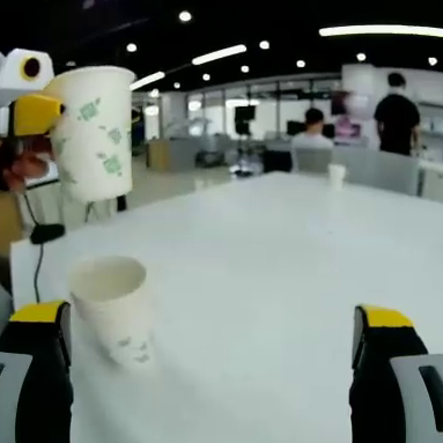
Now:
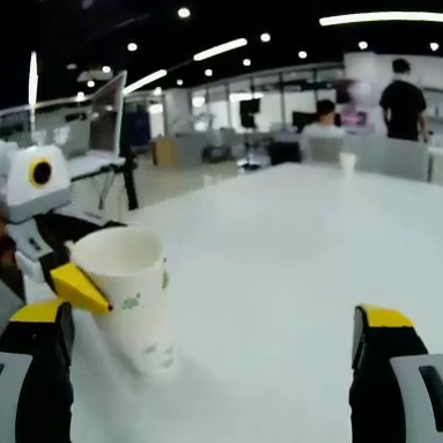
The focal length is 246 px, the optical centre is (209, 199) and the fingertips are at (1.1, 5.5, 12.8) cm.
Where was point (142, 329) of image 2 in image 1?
[116, 322]
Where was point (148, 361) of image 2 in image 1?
[123, 354]
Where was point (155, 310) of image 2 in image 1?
[133, 305]
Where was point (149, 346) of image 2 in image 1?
[123, 339]
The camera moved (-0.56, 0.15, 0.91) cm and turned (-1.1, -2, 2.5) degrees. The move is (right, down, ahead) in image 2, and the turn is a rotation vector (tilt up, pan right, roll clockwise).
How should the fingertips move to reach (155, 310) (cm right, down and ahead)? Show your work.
Same point in image 1: (133, 305)
Lens distortion: too large to triangulate
Estimated depth ~ 16.6 cm
Right of the camera ~ -4.0 cm
Down from the camera ~ 8.3 cm
From the fingertips = (right, down, depth) - fingertips = (-4.0, 8.3, 16.6) - (1.1, 5.5, 12.8) = (-5.1, 2.8, 3.8) cm
Would closing now pinch that exact spot? no
